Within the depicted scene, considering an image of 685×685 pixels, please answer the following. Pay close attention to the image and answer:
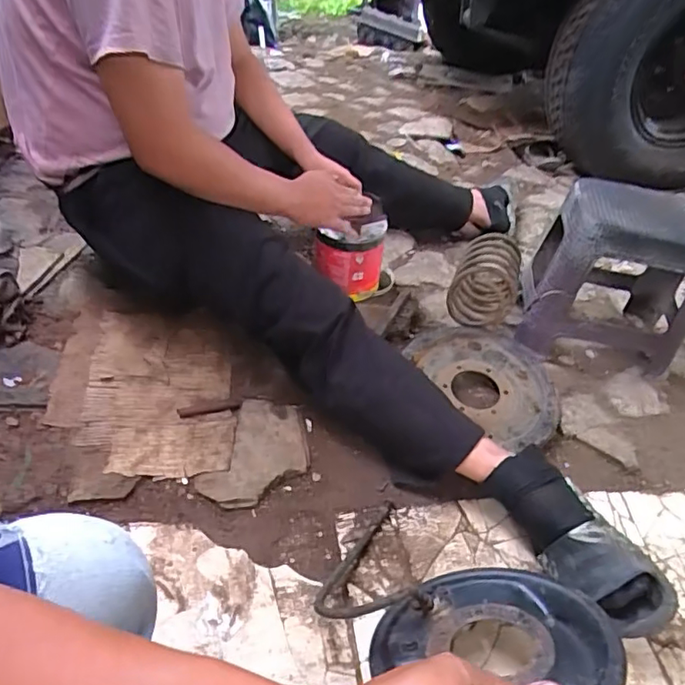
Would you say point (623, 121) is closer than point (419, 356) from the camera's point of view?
No

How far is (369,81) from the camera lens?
2.487m

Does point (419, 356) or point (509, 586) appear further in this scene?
point (419, 356)

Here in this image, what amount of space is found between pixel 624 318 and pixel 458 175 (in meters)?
0.816

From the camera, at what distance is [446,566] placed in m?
0.817

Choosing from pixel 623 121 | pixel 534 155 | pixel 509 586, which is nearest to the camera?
pixel 509 586

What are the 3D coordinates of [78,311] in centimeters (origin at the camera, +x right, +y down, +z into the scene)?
(-51.0, -5.8, 111.0)

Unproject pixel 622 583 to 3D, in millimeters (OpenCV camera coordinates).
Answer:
(356, 308, 714)

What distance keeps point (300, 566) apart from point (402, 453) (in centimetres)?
23.6

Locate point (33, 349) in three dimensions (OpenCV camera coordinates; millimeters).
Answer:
(-554, 15, 1021)

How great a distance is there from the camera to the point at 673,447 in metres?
1.031

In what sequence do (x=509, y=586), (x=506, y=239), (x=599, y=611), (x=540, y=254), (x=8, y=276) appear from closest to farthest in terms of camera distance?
(x=599, y=611)
(x=509, y=586)
(x=8, y=276)
(x=540, y=254)
(x=506, y=239)

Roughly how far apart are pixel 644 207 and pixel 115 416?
1.007 metres

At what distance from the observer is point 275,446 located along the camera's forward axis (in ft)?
3.057

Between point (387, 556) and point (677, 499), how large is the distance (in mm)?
517

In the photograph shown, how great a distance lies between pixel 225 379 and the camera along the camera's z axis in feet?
3.423

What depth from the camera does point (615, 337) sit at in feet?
3.911

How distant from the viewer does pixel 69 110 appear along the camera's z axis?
87.0 centimetres

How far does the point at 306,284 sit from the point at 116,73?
1.300ft

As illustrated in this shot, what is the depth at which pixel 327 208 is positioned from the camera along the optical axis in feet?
3.628

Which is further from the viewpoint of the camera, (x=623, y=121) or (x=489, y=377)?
(x=623, y=121)

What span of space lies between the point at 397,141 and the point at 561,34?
610mm

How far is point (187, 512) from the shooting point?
2.740 ft
